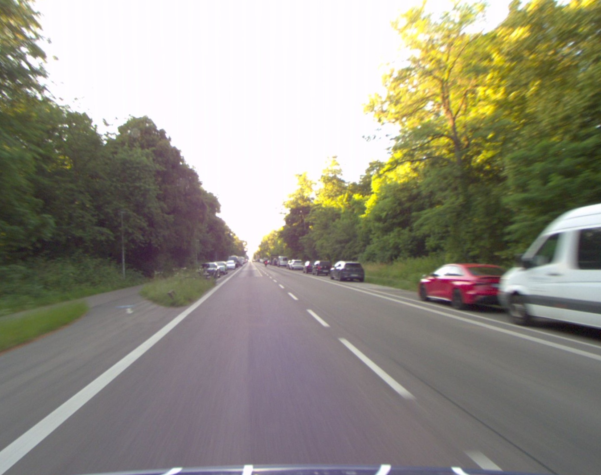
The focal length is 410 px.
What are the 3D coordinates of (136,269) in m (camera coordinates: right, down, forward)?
(-15.64, 3.02, 36.14)

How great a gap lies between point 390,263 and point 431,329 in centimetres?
3292

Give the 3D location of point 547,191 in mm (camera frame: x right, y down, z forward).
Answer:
(11155, -2049, 20658)

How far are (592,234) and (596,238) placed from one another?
0.10 m

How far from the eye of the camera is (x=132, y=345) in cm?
789

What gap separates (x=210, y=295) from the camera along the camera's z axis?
60.1 feet

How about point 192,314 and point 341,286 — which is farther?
point 341,286

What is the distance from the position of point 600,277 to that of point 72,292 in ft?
66.8

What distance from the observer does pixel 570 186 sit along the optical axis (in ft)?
64.4

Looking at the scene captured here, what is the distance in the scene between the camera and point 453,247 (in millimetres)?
30737

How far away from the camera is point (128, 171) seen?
2933 cm

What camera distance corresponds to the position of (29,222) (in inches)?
689

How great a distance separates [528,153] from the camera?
865 inches

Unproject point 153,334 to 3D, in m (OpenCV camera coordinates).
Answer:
(-3.49, 2.26, 8.99)

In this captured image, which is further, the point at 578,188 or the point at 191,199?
the point at 191,199

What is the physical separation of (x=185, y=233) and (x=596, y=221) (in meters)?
32.2

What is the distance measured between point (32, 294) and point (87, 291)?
453 centimetres

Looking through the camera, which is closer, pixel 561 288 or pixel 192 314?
pixel 561 288

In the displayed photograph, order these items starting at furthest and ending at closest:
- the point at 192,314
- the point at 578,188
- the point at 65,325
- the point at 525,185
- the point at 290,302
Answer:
the point at 525,185
the point at 578,188
the point at 290,302
the point at 192,314
the point at 65,325

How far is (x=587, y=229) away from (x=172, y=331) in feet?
28.8

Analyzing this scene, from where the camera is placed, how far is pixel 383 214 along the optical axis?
140ft

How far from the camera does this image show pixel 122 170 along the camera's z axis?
97.0ft

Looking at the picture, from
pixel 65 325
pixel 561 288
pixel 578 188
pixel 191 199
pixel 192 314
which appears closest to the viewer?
pixel 561 288
